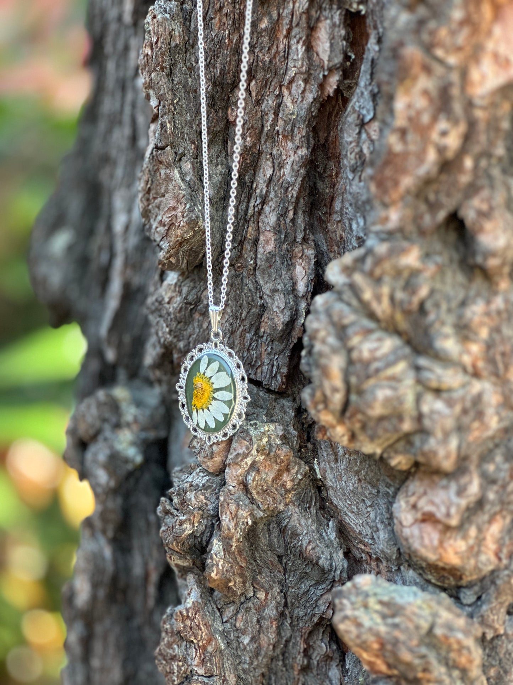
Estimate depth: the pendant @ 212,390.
11.4 inches
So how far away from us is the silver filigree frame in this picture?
11.2 inches
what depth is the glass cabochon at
11.4 inches
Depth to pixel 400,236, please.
9.6 inches
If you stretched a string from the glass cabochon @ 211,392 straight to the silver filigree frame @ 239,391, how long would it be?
0.4 inches
